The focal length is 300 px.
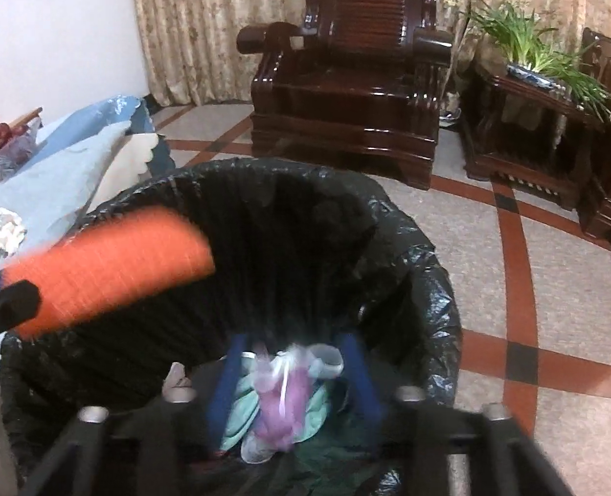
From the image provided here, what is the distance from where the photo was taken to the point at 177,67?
1985 mm

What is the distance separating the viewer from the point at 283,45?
1.088m

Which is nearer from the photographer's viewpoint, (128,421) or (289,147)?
(128,421)

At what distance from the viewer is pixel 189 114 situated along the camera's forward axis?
2.020 meters

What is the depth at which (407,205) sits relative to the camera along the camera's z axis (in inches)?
42.06

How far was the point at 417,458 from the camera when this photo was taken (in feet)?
0.167

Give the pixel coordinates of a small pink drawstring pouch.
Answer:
(282, 397)

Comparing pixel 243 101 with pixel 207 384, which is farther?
pixel 243 101

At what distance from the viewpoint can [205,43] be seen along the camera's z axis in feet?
5.881

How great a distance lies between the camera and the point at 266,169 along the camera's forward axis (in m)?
0.274

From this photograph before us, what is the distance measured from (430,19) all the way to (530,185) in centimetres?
96.1

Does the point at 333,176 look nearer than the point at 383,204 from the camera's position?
No

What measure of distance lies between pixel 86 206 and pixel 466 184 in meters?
1.329

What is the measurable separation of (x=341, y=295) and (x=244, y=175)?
0.474 feet

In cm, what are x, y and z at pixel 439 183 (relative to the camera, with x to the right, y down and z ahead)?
(57.0, -27.9, 117.4)

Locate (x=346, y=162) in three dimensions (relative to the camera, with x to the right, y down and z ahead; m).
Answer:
(0.181, -0.374, 1.273)

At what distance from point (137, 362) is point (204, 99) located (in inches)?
93.34

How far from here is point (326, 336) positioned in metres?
0.316
